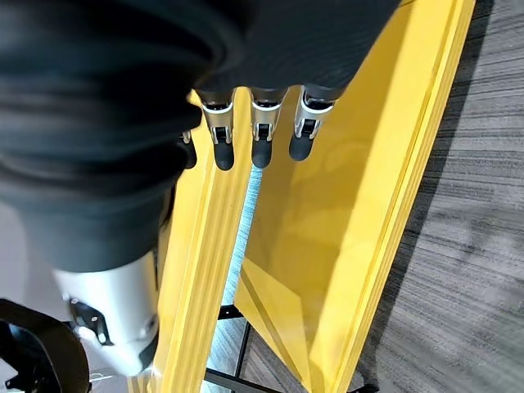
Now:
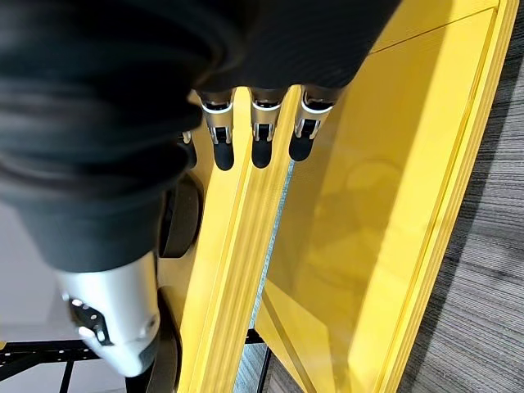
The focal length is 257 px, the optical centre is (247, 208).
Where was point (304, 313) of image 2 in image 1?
[279, 287]
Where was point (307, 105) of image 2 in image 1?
on the gripper
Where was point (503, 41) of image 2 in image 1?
[465, 20]
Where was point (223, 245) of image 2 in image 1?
[193, 222]
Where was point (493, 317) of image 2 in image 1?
[448, 283]
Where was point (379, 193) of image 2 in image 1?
[348, 171]
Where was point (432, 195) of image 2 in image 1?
[395, 171]
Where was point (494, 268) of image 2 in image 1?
[450, 239]
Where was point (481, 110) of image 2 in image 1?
[443, 87]
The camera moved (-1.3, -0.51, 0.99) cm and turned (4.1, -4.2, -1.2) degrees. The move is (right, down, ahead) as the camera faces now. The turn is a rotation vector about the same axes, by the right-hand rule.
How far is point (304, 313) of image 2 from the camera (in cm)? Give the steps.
Same point in image 1: (279, 287)
Lens distortion: small
Without the rotation = (279, 287) rotated by (-4.1, 4.2, 1.2) degrees = (297, 310)
Disparity in x = 297 - 304 = -7 px, too small to triangulate
Estimated depth ~ 65.6 cm
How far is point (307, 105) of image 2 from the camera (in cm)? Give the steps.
Same point in image 1: it moves with the camera, so can't triangulate
Estimated depth ~ 12.0 cm
